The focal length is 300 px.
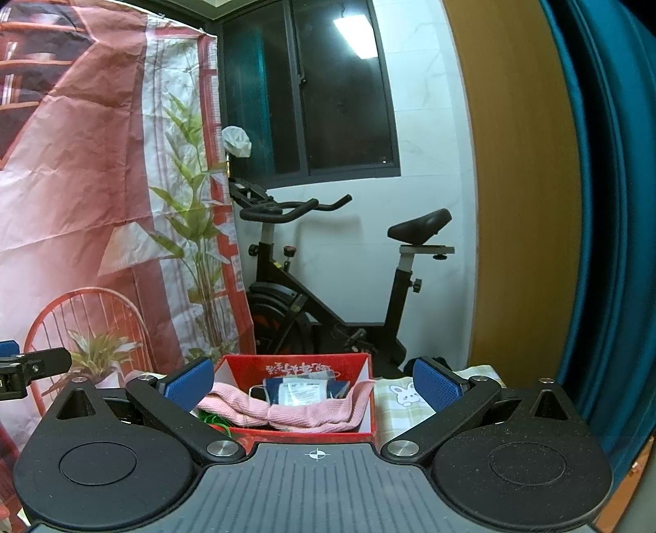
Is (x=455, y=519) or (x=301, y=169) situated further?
(x=301, y=169)

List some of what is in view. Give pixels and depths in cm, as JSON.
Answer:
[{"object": "dark blue packet", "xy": [303, 389], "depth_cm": 54.1}, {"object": "pink cloth", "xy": [286, 410], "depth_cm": 48.0}, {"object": "red box", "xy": [299, 367], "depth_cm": 60.9}]

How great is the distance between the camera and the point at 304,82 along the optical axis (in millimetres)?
1404

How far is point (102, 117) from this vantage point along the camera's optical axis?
595 millimetres

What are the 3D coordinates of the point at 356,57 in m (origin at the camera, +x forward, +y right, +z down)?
(1.259, 0.223, -1.191)

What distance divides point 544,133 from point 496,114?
133 mm

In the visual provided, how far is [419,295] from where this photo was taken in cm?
138.1

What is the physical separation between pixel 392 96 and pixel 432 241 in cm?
68.3

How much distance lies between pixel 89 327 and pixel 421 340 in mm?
1381

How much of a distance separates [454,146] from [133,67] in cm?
125.7

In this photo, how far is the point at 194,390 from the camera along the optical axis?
0.351ft

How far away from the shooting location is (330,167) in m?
1.495

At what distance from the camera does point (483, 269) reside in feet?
2.265

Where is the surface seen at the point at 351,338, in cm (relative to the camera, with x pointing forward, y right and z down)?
(105.4, 12.9, 18.0)

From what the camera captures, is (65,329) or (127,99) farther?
(127,99)

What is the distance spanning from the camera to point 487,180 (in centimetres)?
62.1

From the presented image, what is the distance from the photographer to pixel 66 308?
56.9cm

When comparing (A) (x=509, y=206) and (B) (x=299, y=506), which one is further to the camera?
(A) (x=509, y=206)
